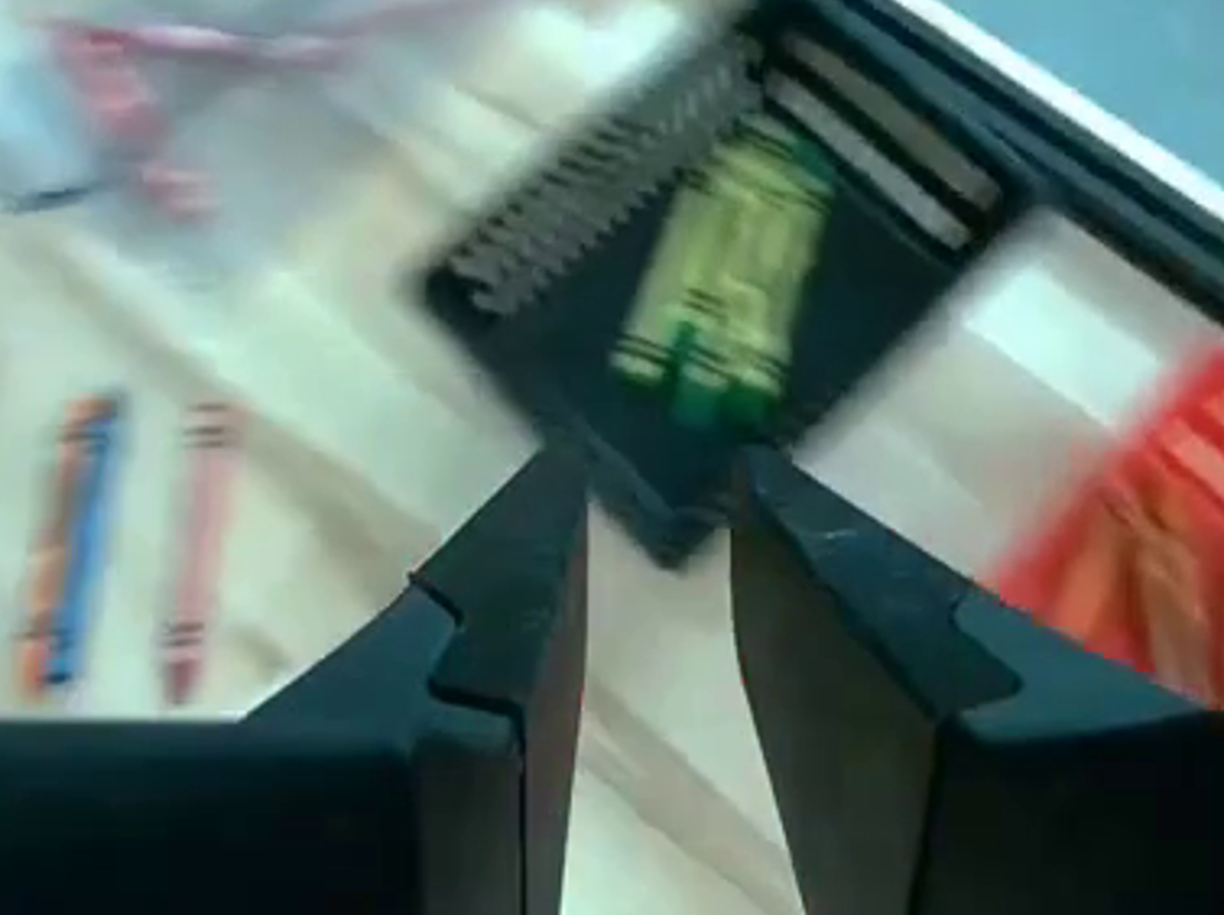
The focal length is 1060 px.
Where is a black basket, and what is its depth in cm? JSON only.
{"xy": [537, 280], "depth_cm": 33.8}
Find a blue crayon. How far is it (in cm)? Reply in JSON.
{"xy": [105, 429], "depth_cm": 34.1}
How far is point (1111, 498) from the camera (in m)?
0.308
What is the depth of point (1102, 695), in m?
0.061
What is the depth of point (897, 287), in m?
0.342
